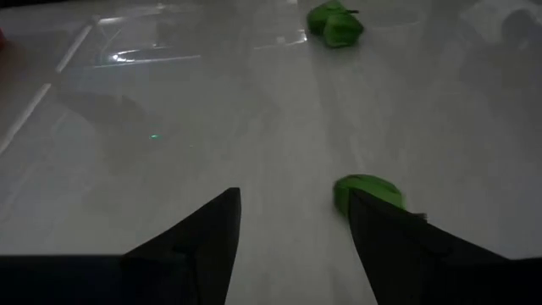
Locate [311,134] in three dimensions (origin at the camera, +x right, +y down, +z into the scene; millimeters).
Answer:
(29, -16, 205)

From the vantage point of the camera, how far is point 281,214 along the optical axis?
0.17 m

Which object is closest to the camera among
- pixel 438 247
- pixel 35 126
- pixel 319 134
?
pixel 438 247

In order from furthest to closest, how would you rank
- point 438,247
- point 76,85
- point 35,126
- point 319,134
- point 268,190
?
point 76,85 > point 35,126 > point 319,134 > point 268,190 > point 438,247

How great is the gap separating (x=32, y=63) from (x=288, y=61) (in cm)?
28.9

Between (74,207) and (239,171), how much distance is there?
0.380 feet

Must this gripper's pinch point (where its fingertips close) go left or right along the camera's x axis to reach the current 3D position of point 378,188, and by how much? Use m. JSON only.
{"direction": "right", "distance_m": 0.045}

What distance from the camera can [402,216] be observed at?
0.262ft

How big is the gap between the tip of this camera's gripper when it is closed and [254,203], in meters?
0.07

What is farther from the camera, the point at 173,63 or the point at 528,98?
the point at 173,63

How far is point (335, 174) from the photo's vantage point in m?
0.18

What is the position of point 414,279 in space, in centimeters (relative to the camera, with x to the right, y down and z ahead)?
(3.4, 3.0, 6.5)

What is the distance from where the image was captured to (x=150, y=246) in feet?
0.20

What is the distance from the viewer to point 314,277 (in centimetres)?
14.6

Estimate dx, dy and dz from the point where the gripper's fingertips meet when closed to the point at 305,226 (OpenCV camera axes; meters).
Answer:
(0.009, 0.023, 0.053)

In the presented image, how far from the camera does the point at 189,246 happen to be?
0.06m

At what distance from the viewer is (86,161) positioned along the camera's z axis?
0.689 ft

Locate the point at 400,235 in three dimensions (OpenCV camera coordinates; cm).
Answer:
(3.3, 2.1, 7.1)

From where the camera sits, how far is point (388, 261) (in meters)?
0.08

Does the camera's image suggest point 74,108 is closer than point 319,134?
No

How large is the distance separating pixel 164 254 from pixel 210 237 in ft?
0.04

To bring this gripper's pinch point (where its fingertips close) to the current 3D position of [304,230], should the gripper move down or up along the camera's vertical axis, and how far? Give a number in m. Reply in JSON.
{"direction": "down", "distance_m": 0.026}

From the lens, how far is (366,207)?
0.09 m

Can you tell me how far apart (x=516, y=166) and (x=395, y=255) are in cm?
15.8

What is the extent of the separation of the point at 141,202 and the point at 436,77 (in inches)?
9.85

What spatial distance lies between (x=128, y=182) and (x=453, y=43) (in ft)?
1.00
